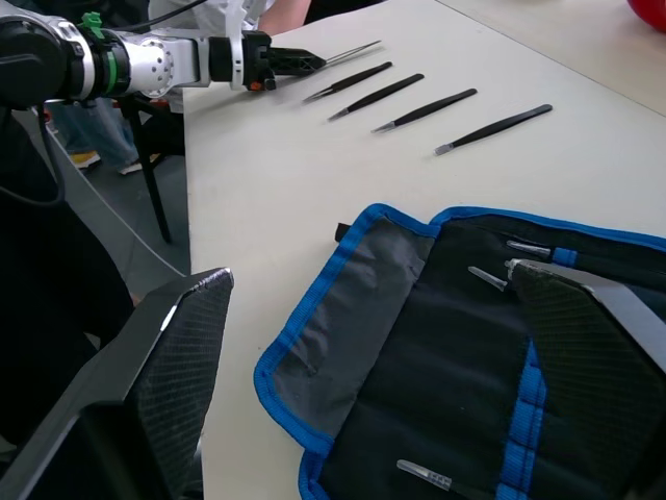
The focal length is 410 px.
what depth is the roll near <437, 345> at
20.8 centimeters.

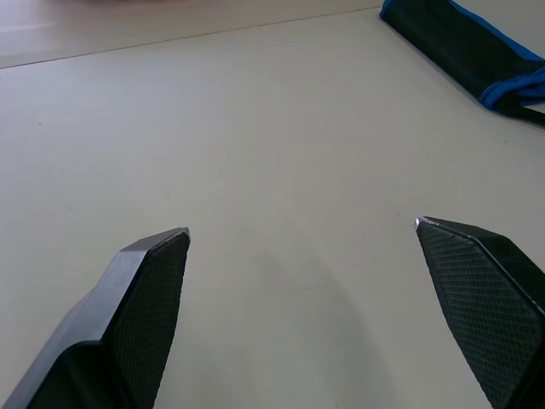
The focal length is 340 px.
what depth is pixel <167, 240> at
8.5 centimeters.

